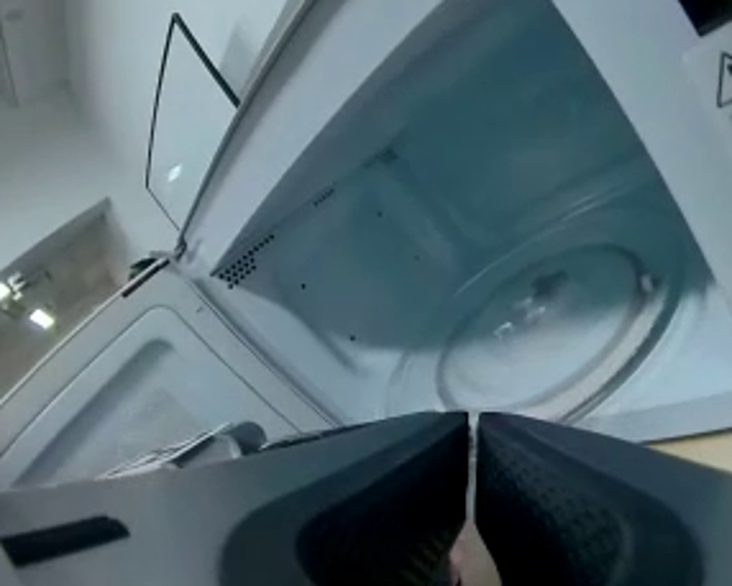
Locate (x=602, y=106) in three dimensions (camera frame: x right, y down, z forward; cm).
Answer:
(19.8, -16.2, 26.5)

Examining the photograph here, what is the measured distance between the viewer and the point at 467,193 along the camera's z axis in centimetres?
41.7

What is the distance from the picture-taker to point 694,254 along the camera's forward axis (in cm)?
16.8

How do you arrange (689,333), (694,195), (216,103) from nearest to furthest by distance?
(694,195) < (689,333) < (216,103)

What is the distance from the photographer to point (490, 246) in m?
0.434

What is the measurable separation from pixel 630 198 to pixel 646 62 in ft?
0.868

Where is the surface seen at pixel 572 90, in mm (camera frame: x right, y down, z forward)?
(172, -177, 273)

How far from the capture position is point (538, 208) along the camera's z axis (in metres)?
0.376

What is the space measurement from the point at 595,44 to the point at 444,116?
12.59 inches

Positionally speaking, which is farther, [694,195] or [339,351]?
[339,351]

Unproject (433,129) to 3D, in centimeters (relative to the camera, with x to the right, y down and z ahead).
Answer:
(6.5, -17.3, 38.2)

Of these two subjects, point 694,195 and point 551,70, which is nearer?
point 694,195

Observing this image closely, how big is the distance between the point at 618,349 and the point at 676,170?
0.135m

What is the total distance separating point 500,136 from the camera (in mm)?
347

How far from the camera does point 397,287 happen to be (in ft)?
1.318

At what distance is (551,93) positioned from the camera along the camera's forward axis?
0.937 feet

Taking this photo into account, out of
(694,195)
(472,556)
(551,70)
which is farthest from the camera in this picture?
(551,70)

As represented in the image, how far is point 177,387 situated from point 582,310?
0.930 feet

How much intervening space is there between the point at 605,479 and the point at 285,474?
6.3 cm

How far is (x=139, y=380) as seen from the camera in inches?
10.52

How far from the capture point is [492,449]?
0.314ft

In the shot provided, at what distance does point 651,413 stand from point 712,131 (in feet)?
0.418
